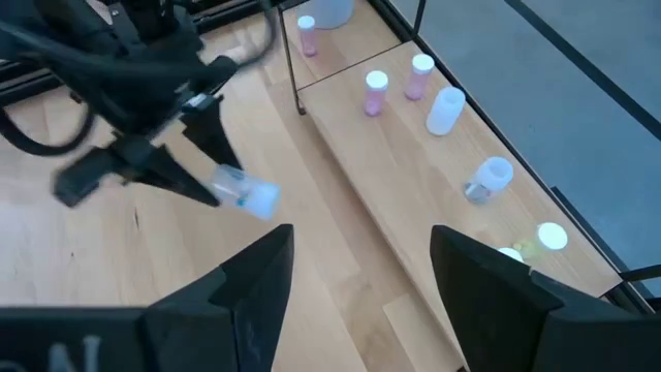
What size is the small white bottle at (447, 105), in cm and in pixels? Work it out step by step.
Actual size: about 6.1 cm
Edges: (434, 133), (456, 89)
Apparent size = sqrt((456 - 434)^2 + (133 - 89)^2) = 49 px
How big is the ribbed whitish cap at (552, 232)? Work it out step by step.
Actual size: about 2.6 cm
Edges: (552, 222), (552, 249)
Apparent size = 249 - 222 = 27 px
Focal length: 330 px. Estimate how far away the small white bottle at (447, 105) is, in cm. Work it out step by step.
Distance = focal length * actual size / apparent size = 330 * 6.1 / 49 = 41.1 cm
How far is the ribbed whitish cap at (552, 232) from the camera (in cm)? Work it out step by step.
Distance = focal length * actual size / apparent size = 330 * 2.6 / 27 = 31.8 cm
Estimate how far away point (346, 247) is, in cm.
42.5
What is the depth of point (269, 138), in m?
0.50
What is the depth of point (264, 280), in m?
0.07
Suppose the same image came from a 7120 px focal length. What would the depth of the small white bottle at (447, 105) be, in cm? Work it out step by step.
Distance = focal length * actual size / apparent size = 7120 * 6.1 / 49 = 886.4 cm
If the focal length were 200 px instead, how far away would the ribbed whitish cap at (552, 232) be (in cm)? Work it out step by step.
Distance = focal length * actual size / apparent size = 200 * 2.6 / 27 = 19.3 cm
